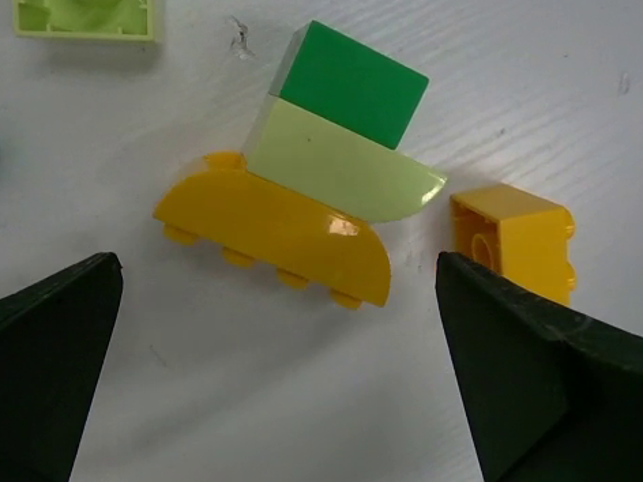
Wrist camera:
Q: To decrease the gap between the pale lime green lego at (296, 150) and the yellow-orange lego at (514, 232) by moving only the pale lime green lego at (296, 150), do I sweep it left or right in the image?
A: right
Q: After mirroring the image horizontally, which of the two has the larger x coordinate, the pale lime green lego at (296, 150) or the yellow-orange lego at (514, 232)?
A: the pale lime green lego
